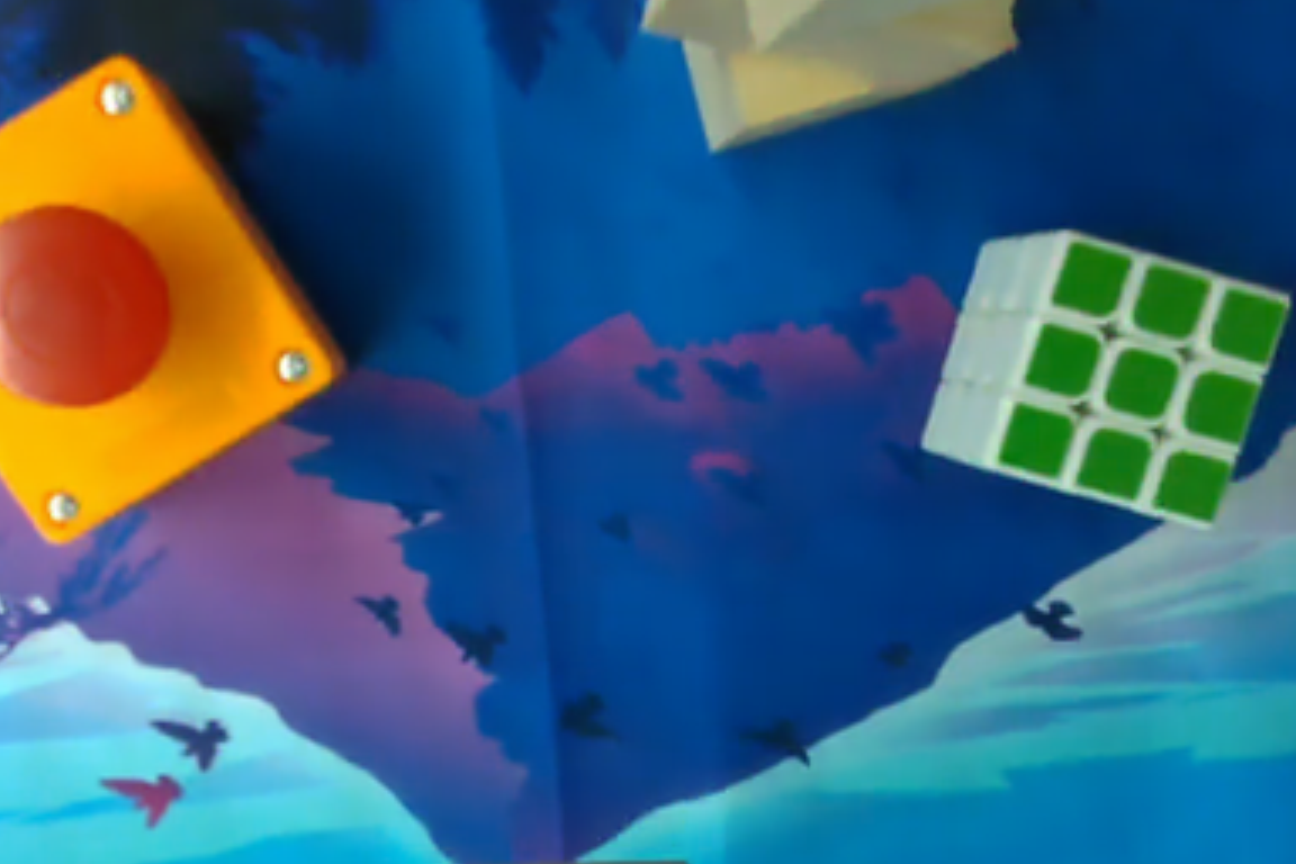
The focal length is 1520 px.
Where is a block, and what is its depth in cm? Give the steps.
Pixel: (1115, 342)
Opposite edges: (955, 327), (1250, 414)
Apparent span = √((1250 - 955)² + (414 - 327)²) = 308 px
True span ≈ 7.3 cm
Distance from the camera = focal length × true span / apparent span = 1520 × 7.3 / 308 = 36.0 cm
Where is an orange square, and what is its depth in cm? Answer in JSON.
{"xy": [102, 150], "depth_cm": 31.3}
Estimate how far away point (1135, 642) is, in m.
0.41
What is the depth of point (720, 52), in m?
0.33
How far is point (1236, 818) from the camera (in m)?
0.42
